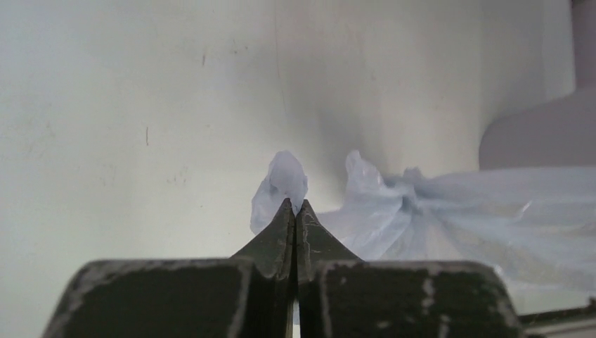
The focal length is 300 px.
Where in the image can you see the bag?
[435,204]

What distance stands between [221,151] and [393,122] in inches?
11.79

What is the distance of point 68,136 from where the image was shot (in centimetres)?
40.0

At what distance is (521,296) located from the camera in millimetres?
585

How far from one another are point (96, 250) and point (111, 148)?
0.138 m

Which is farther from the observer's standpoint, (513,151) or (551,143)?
(513,151)

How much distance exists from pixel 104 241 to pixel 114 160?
110mm

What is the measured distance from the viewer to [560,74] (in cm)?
65.1

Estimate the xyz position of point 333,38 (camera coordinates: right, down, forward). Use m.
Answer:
(0.058, -0.224, 0.513)

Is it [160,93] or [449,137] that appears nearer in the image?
[160,93]

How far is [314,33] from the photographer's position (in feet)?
1.656

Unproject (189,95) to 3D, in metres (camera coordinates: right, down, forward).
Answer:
(-0.163, -0.110, 0.444)

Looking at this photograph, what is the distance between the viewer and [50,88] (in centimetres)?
39.8

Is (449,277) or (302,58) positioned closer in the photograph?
(449,277)

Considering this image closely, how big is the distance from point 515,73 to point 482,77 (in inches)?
3.47

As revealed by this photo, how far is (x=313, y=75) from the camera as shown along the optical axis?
19.62 inches

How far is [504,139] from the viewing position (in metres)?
0.531

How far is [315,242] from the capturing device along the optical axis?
0.090 metres
